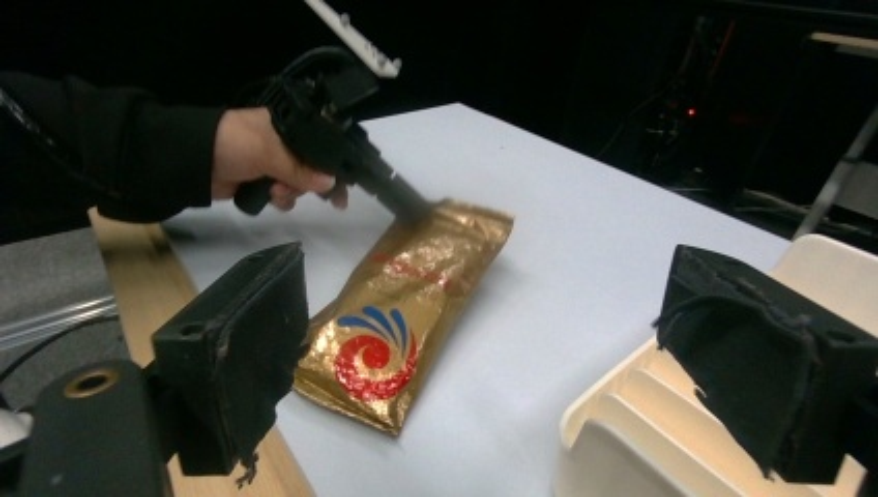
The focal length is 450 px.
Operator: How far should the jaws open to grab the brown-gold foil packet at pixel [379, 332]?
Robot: 7.7 cm.
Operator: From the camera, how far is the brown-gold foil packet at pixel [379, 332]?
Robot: 28.2 cm.
